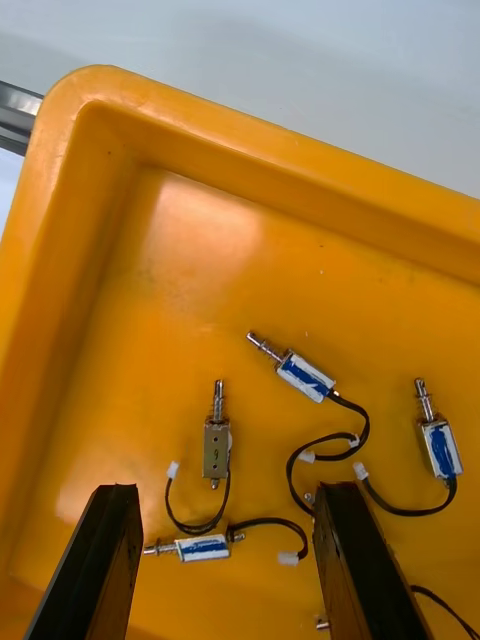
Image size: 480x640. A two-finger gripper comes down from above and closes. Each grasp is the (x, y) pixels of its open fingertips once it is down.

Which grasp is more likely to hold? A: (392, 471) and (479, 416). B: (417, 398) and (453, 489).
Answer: A

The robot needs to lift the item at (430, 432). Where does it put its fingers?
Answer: [[399, 450], [471, 439]]

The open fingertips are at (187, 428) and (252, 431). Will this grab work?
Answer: Yes

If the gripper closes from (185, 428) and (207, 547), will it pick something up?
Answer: No

